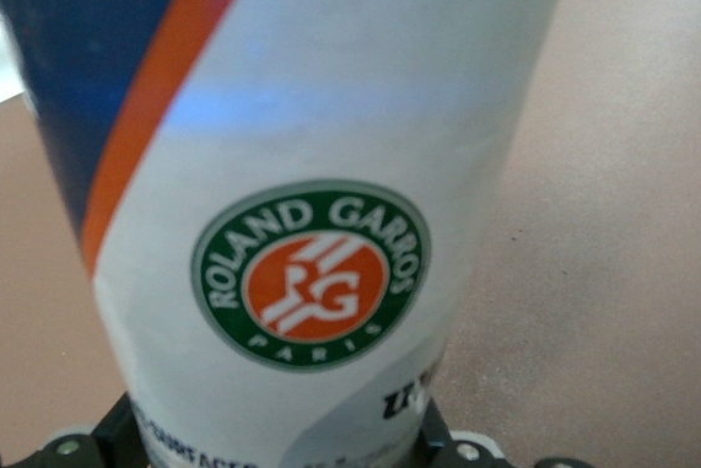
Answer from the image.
- fingertip-to-can at (276, 114) distance: 134 mm.
